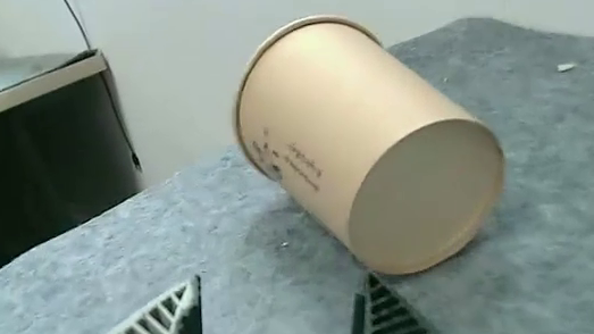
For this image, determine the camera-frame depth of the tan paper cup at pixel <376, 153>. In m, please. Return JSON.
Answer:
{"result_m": 0.138}
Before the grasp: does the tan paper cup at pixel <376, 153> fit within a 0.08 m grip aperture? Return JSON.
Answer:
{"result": true}
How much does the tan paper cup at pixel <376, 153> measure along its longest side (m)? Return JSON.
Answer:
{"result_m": 0.093}
